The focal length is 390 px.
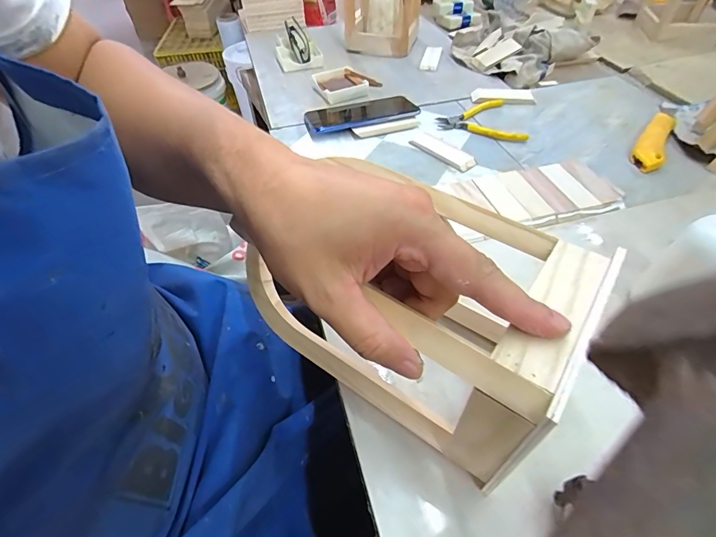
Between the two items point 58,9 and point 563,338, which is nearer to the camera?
point 563,338

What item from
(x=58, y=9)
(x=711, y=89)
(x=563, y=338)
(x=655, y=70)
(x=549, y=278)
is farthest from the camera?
(x=655, y=70)

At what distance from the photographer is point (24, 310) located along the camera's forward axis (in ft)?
0.461

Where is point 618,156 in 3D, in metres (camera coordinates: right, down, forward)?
(0.344, -0.148, 0.512)

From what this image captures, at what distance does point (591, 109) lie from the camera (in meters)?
0.597

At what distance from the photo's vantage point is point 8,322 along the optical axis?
13.8 cm

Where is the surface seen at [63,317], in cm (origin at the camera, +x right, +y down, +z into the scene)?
(-11.7, 1.9, 15.4)

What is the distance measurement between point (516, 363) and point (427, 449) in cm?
12.7

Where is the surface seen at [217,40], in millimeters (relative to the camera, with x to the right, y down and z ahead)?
(-682, -1105, 1875)

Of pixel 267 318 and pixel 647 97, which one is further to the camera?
pixel 647 97

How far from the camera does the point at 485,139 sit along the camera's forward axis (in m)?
0.543

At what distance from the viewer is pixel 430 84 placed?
0.662m

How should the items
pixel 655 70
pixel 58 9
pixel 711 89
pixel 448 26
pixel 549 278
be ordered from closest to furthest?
1. pixel 549 278
2. pixel 58 9
3. pixel 711 89
4. pixel 655 70
5. pixel 448 26

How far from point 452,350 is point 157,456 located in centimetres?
22.9

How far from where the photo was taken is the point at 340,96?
604 millimetres

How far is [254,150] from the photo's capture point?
7.97 inches

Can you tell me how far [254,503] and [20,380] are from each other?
0.235 metres

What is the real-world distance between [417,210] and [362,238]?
0.028 metres

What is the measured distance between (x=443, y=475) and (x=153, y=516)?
20.7 centimetres

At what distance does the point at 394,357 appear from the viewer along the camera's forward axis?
7.46 inches

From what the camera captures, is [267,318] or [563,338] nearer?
[563,338]

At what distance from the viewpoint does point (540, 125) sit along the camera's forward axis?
57.7cm

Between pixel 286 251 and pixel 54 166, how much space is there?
9.1cm
